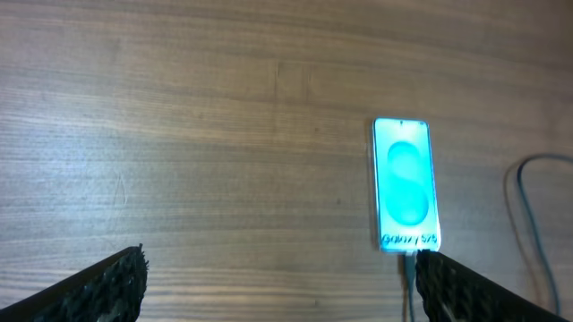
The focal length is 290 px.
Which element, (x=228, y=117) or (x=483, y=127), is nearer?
(x=228, y=117)

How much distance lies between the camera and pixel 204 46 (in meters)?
0.312

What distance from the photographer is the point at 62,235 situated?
9.77 inches

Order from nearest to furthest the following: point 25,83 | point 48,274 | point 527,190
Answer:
point 48,274, point 25,83, point 527,190

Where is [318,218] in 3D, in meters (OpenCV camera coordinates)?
(0.032, 0.058, 0.298)

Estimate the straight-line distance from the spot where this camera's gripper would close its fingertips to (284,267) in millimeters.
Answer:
198

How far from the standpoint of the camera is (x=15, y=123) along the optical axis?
0.259m

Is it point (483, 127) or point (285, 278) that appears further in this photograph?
point (483, 127)

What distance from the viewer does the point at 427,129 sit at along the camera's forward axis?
337mm

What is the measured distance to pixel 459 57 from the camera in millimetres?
382

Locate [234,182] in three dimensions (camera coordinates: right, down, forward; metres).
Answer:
(-0.052, 0.020, 0.288)

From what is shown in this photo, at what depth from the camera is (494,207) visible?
1.131ft

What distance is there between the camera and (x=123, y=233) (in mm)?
258

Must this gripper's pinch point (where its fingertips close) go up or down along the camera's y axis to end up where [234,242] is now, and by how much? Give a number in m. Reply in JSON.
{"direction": "down", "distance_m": 0.043}

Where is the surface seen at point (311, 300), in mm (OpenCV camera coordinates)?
(23, 135, 280)

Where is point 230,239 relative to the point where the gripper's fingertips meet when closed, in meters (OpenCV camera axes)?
(-0.053, 0.040, 0.181)

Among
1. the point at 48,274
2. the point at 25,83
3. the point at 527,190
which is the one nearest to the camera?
the point at 48,274

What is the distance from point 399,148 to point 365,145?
0.126 feet

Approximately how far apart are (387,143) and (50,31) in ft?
1.194

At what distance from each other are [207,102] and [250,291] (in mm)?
191

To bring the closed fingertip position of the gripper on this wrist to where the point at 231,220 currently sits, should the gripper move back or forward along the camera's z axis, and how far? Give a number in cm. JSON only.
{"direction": "forward", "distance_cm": 18.5}

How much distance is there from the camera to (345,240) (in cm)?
29.9

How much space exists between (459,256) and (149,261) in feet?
1.061

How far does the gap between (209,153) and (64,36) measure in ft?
0.606

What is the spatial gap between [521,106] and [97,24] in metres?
0.523

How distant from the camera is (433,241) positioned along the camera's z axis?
31.0 centimetres

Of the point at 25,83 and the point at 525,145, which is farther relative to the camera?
the point at 525,145
